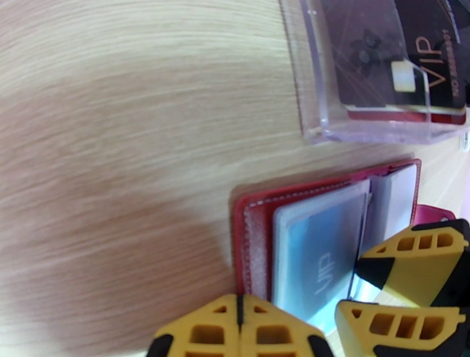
1. Using the usual image convention with the origin at the top-left corner, which has a smaller row index: the blue VIP credit card at x=317, y=252 or the black VIP card at x=375, y=52?
The black VIP card.
2. Ranking the objects by how close they appear to the image's bottom edge, closest first, does the black VIP card at x=375, y=52 rank above the red wallet at x=258, y=235?
No.
3. Placing a thin print of this photo face down on a lightbox and looking down through the paper, which side would the blue VIP credit card at x=317, y=252 appear on: right or left?
Left.
4. In the camera image, which way should you move to go from the black VIP card at x=375, y=52 toward the red wallet at x=258, y=235, left or right?
Left.
5. If the blue VIP credit card at x=317, y=252 were shoved to the left across the picture, would it head toward the middle or the edge?
The middle.
